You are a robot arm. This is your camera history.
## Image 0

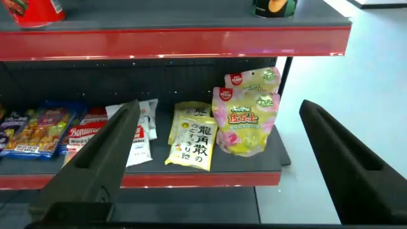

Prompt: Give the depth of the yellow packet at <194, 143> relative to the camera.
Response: Roughly 63.9 cm from the viewpoint.

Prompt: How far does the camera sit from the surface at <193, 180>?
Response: That's 60.3 cm.

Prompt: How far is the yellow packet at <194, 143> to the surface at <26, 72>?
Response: roughly 61.7 cm

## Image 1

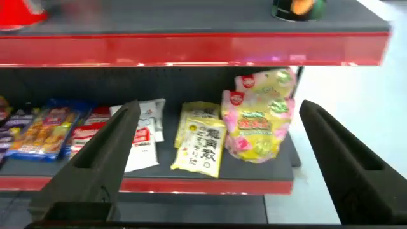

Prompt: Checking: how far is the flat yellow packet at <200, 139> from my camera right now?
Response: Maybe 62.7 cm.

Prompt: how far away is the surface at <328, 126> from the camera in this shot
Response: 10.2 cm or so.

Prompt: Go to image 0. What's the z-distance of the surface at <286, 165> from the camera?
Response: I'd estimate 113.3 cm.

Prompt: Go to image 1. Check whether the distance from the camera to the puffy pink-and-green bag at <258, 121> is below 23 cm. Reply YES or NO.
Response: NO

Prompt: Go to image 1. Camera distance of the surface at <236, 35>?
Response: Roughly 25.4 cm.

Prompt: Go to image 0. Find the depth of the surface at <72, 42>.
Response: It's 30.0 cm away.

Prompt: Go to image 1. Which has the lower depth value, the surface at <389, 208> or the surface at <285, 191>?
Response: The surface at <389, 208> is closer to the camera.

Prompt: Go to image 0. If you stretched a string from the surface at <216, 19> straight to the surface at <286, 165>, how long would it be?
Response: Around 102.0 cm.

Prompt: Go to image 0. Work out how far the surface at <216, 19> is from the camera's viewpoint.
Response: It's 30.6 cm away.

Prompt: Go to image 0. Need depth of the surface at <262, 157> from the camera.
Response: That's 62.9 cm.

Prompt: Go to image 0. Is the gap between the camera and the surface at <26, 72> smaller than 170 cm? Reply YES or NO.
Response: YES

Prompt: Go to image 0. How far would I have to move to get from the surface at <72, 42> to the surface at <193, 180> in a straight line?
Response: About 45.2 cm apart.

